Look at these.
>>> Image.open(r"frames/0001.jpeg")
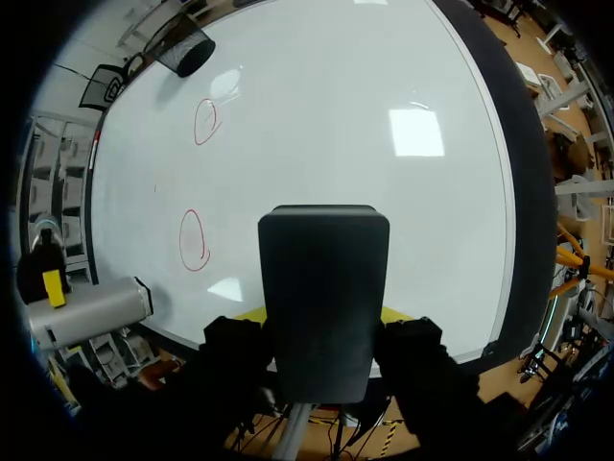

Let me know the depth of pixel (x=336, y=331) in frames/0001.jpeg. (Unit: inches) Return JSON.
{"result_in": 3.1}
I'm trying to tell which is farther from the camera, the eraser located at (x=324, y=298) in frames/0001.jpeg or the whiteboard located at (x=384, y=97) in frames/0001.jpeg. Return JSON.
{"result": "whiteboard"}
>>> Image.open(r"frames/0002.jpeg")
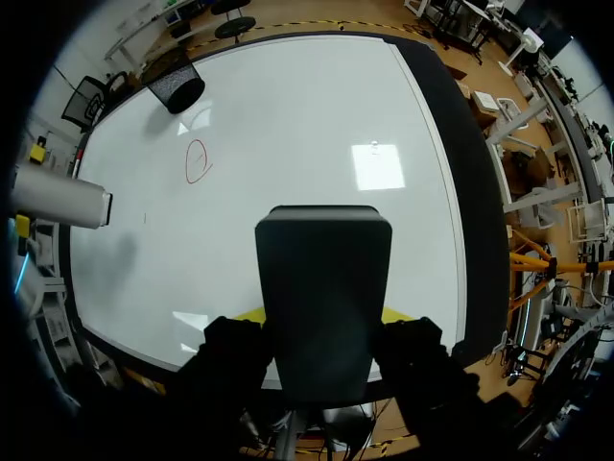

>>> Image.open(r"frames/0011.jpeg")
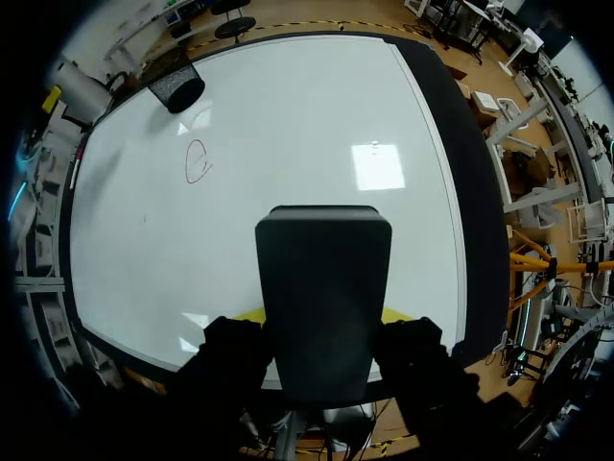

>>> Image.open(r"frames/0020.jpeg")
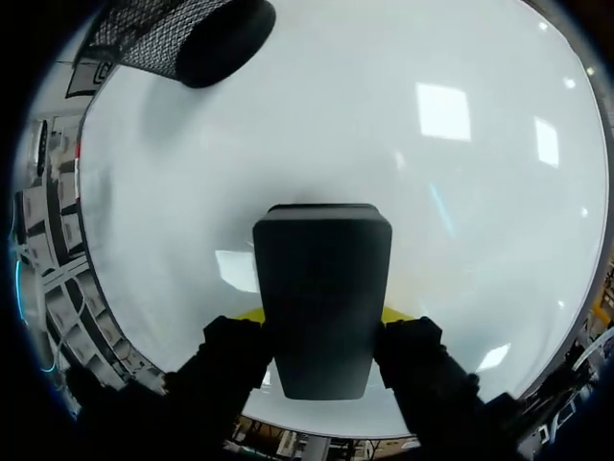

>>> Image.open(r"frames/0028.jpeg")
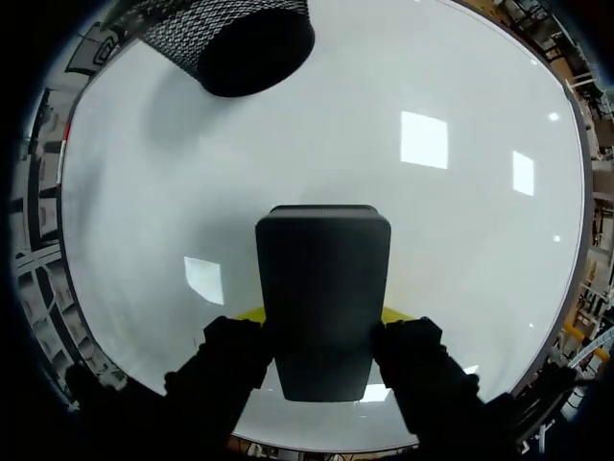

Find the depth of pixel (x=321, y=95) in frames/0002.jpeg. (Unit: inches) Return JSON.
{"result_in": 9.5}
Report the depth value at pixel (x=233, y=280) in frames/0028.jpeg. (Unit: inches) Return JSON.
{"result_in": 4.6}
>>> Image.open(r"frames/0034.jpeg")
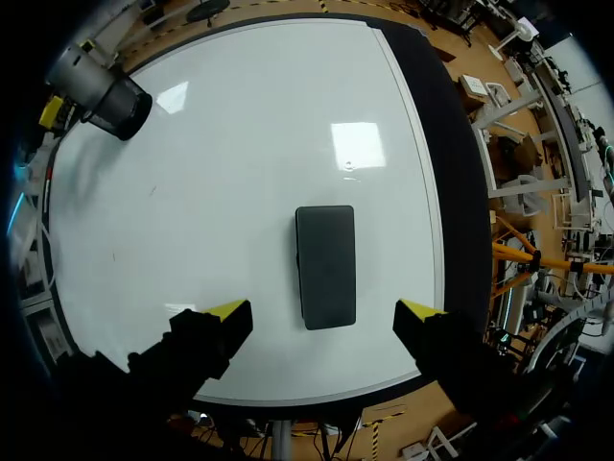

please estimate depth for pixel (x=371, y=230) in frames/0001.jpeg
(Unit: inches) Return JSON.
{"result_in": 2.8}
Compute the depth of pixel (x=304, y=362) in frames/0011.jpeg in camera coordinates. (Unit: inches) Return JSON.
{"result_in": 3.3}
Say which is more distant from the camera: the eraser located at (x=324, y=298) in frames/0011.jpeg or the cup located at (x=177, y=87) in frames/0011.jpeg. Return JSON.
{"result": "cup"}
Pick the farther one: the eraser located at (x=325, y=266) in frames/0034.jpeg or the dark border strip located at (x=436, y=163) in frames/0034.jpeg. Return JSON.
{"result": "dark border strip"}
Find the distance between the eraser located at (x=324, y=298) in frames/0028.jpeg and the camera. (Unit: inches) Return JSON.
{"result_in": 3.1}
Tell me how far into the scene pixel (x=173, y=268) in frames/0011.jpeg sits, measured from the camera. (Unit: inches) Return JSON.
{"result_in": 8.5}
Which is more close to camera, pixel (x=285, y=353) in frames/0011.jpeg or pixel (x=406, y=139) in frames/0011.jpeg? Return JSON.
{"result": "pixel (x=285, y=353) in frames/0011.jpeg"}
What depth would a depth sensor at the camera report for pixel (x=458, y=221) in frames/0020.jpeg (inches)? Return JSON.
{"result_in": 3.4}
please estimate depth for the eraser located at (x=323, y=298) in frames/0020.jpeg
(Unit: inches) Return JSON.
{"result_in": 3.1}
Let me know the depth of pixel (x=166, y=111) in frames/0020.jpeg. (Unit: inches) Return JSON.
{"result_in": 4.0}
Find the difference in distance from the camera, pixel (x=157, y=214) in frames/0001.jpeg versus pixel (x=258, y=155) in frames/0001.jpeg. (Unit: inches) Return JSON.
{"result_in": 1.3}
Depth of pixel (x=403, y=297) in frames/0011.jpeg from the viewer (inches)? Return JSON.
{"result_in": 8.5}
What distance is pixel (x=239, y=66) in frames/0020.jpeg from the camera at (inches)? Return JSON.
{"result_in": 3.3}
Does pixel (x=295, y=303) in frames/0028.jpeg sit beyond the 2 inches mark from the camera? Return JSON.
{"result": true}
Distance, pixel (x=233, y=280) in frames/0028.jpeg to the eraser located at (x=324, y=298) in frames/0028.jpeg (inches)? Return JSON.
{"result_in": 2.6}
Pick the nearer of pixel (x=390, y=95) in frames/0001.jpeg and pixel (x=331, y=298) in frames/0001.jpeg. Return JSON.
{"result": "pixel (x=331, y=298) in frames/0001.jpeg"}
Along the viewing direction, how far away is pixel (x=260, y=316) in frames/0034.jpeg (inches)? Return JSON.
{"result_in": 7.9}
